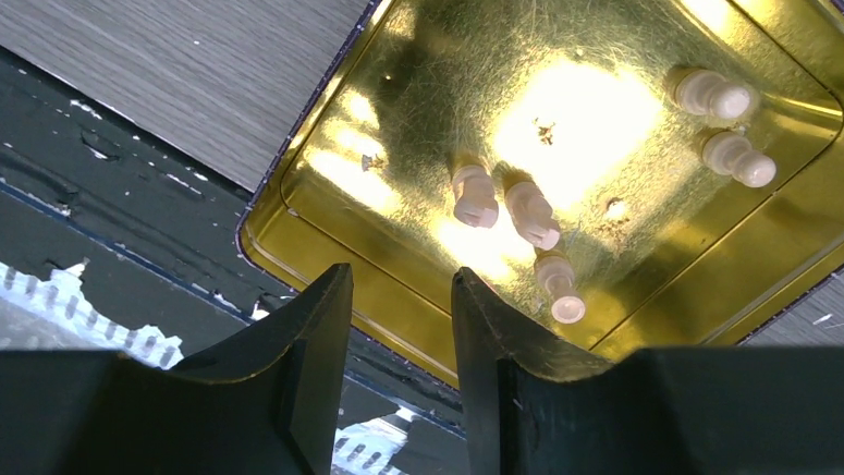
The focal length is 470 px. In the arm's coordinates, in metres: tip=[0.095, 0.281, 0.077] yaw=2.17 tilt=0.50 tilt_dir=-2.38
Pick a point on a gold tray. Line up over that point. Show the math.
Gold tray: at (514, 61)
Where the gripper would land: (413, 205)
Gap right in the image: about 0.039 m
Gap up in the image: about 0.061 m
Image right, in the arm's axes = (cos(yaw), sin(yaw)) = (cos(2.17), sin(2.17)) = (-0.564, 0.826)
Image up, in the arm's axes = (-sin(yaw), cos(yaw)) = (-0.826, -0.564)
Move = gap right * image right + gap up * image up = 0.039 * (-0.564, 0.826) + 0.061 * (-0.826, -0.564) = (-0.072, -0.002) m
Goal = tip + move = (0.095, 0.281) + (-0.072, -0.002) = (0.023, 0.279) m
Length of the move = sqrt((-0.072)^2 + (-0.002)^2) = 0.072 m
Already lined up (within 0.02 m)? 0.072 >= 0.02, so no
